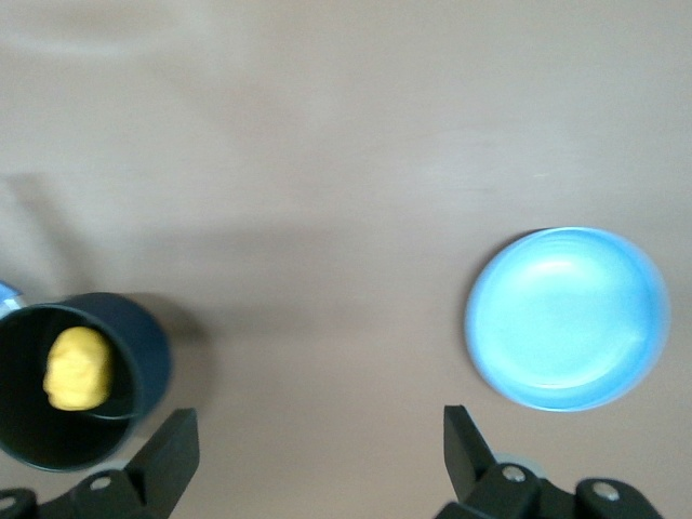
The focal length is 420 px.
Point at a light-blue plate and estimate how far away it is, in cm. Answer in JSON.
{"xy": [568, 313], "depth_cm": 45.1}
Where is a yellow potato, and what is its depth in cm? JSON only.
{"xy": [80, 362], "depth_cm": 41.4}
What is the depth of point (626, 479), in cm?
47.8
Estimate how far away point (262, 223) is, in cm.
45.6
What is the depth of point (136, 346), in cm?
40.5
